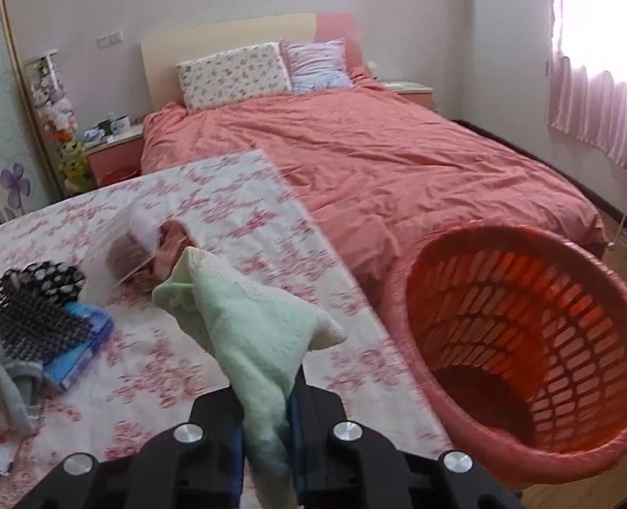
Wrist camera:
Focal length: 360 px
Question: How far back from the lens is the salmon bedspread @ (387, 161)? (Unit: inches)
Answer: 46.2 in

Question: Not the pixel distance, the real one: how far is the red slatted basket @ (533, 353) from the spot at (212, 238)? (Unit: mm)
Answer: 416 mm

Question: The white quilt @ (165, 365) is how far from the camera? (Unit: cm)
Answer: 22.3 cm

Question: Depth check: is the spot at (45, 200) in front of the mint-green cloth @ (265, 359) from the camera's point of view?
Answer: no

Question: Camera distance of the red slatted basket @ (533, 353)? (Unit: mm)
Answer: 389 mm

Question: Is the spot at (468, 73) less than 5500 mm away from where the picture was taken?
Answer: yes

